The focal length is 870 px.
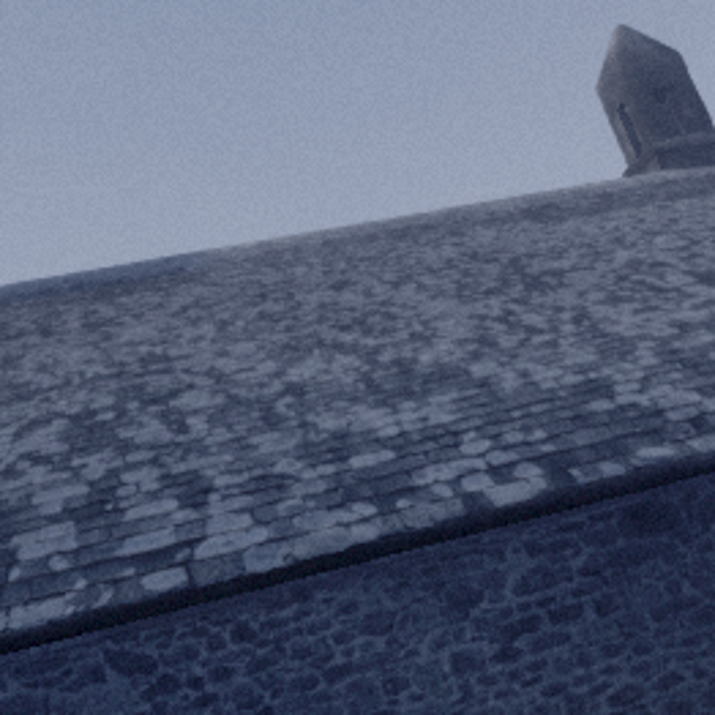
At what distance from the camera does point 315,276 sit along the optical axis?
50.5 feet

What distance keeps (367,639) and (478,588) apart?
1267mm

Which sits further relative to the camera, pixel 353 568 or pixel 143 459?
pixel 143 459

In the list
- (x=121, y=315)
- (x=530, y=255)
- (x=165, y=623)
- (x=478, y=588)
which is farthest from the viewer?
(x=530, y=255)

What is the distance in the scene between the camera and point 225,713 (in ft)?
28.2

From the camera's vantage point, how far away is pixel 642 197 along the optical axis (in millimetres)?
18305

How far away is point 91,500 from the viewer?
32.7 ft

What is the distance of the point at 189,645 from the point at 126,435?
3259 mm

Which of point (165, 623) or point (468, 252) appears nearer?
point (165, 623)

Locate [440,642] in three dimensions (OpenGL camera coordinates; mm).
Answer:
(791, -2779, -9120)

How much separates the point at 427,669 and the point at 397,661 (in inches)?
12.1

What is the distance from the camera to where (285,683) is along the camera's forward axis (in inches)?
345

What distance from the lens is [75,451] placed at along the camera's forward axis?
10.9 metres

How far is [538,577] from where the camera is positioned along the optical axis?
9.47 metres

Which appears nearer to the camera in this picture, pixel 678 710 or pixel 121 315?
pixel 678 710

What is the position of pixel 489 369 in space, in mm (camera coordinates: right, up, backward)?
(1738, -112, -11927)

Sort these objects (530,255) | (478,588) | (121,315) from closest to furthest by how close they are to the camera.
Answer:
(478,588) < (121,315) < (530,255)

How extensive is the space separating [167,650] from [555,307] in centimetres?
772

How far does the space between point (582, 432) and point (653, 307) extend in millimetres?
3634

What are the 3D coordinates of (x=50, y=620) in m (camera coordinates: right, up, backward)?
(-2.90, -2.43, -8.36)

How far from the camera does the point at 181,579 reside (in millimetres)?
8744

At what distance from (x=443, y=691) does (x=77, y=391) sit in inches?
249

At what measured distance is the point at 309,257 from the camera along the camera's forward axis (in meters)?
16.3
